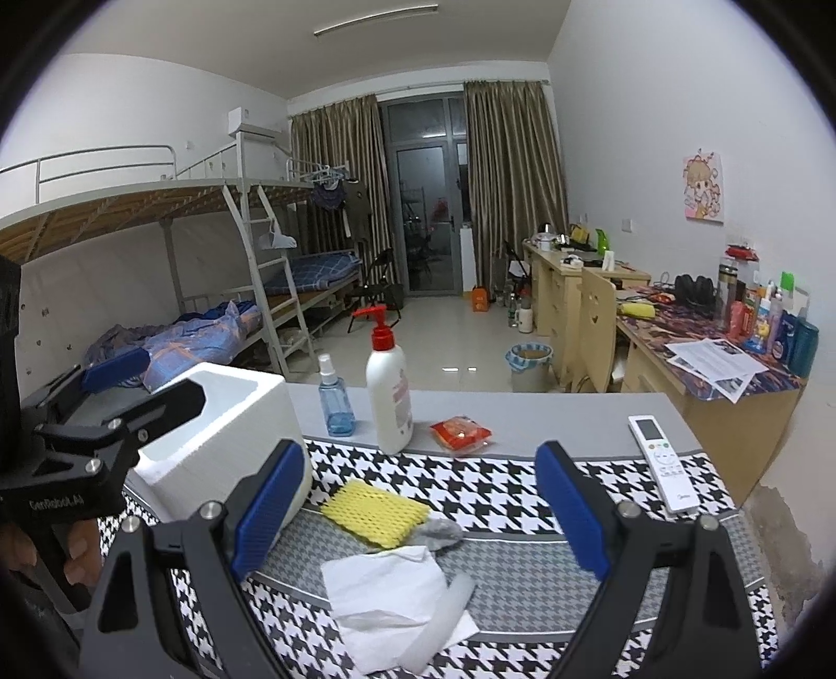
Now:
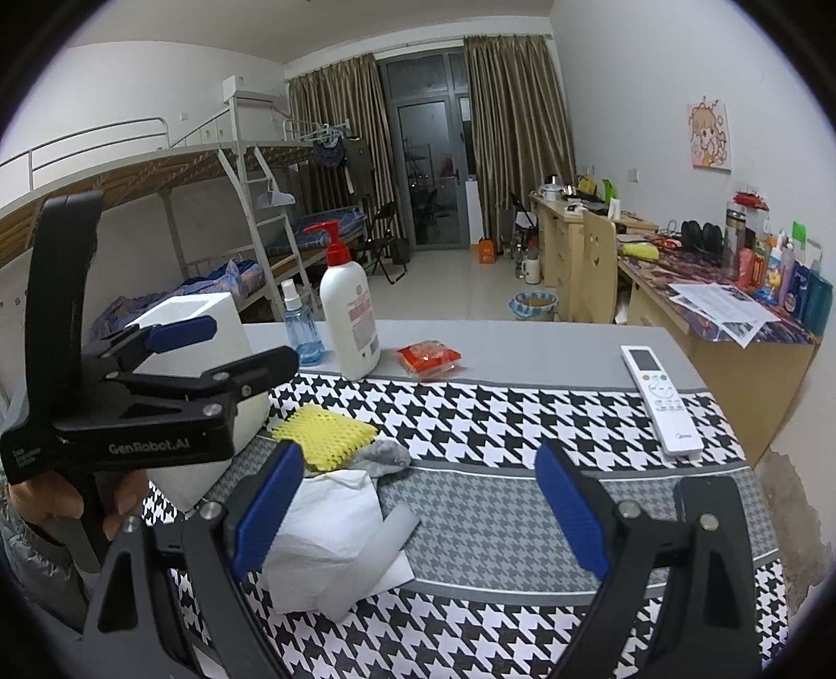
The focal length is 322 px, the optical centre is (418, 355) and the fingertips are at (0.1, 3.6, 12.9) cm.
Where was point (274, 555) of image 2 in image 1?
[352, 624]
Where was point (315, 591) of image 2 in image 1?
[396, 653]
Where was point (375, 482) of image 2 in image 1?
[434, 555]
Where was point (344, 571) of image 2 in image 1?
[420, 633]
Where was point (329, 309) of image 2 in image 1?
[376, 391]
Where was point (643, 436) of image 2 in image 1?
[650, 498]
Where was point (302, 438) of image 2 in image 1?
[357, 516]
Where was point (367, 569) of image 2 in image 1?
[439, 628]
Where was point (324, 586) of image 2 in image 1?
[404, 647]
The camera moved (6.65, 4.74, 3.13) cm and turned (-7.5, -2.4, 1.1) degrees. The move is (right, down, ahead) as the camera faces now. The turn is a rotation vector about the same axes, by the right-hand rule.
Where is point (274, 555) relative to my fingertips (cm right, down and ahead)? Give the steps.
Same point in image 1: (352, 624)
Lens distortion: too large to triangulate
Depth by eye ≈ 18.7 cm
Right of the camera ≈ -10.8 cm
Down from the camera ≈ 14.9 cm
From the fingertips = (right, down, depth) - fingertips = (-10.8, 14.9, 18.7) - (0.1, 3.6, 12.9) = (-10.9, 11.3, 5.8) cm
Between the fingers? no
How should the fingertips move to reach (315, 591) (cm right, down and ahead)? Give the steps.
Same point in image 1: (396, 653)
Lens distortion: too large to triangulate
Depth by eye ≈ 17.0 cm
Right of the camera ≈ -7.2 cm
Down from the camera ≈ 16.4 cm
From the fingertips = (right, down, depth) - fingertips = (-7.2, 16.4, 17.0) - (0.1, 3.6, 12.9) = (-7.3, 12.8, 4.1) cm
Between the fingers? no
